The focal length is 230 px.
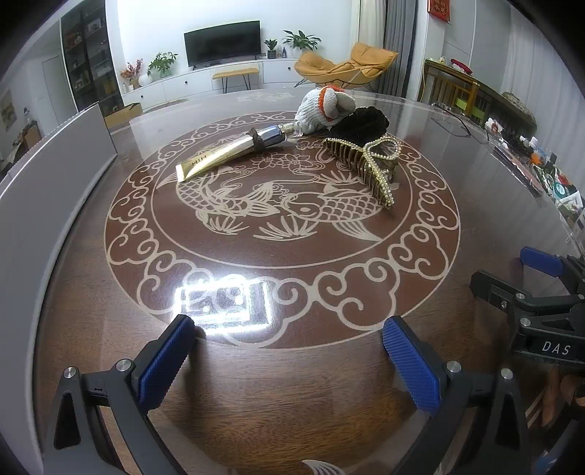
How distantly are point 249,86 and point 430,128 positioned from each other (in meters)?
2.370

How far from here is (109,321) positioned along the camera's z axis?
0.371 feet

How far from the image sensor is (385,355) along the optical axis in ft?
0.338

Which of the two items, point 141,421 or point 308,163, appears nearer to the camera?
point 141,421

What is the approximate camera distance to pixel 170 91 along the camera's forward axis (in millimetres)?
1790

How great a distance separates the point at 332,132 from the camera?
203 mm

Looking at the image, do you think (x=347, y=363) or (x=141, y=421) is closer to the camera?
(x=141, y=421)

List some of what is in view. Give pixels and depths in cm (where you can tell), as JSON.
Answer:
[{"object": "round brown wooden table", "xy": [293, 384], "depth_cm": 9.7}, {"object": "grey flat panel", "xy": [48, 183]}, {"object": "grey knitted cloth glove", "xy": [322, 110], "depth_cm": 19.2}]

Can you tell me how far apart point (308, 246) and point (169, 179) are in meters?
0.158

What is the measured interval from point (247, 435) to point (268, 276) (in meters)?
0.090

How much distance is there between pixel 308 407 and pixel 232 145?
22.1 cm

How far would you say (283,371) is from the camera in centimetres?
10.2

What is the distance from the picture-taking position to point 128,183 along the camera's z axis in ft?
0.666

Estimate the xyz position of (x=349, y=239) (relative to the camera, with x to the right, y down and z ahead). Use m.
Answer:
(0.043, -0.011, 0.149)

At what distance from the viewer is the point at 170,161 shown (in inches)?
8.66

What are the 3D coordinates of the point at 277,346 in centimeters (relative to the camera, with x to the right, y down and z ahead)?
(-0.4, 4.6, 10.9)

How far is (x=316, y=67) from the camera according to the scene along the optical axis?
4.854 ft

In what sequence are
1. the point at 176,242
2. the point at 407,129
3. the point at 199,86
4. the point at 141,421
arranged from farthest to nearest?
the point at 199,86 > the point at 407,129 > the point at 176,242 > the point at 141,421
